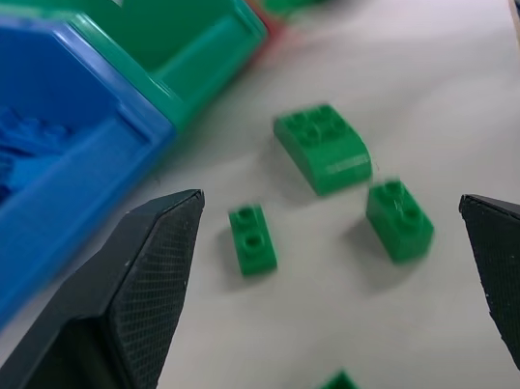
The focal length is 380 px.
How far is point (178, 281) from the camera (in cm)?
8.3
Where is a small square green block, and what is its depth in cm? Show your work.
Location: (250, 231)
Edge pixels: (235, 244), (268, 235)
Span in pixels = √((268 − 235)² + (244 − 235)²) = 34 px
Physical span ≈ 1.5 cm
Depth = focal length × physical span ÷ span in pixels = 380 × 1.5 ÷ 34 = 16.8 cm
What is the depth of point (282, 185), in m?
0.201
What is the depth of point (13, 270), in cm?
11.2
